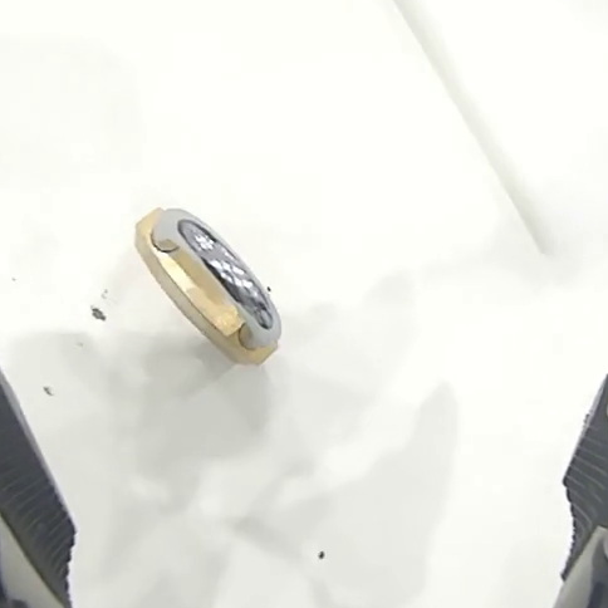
Q: Suppose the lens faces south horizontally: is the lock more to the east or west of the image centre?
[1] east
[2] west
A: 1
Q: Because of the lock, which side of the frame is the risky lane, left or right?
[1] right
[2] left
A: 2
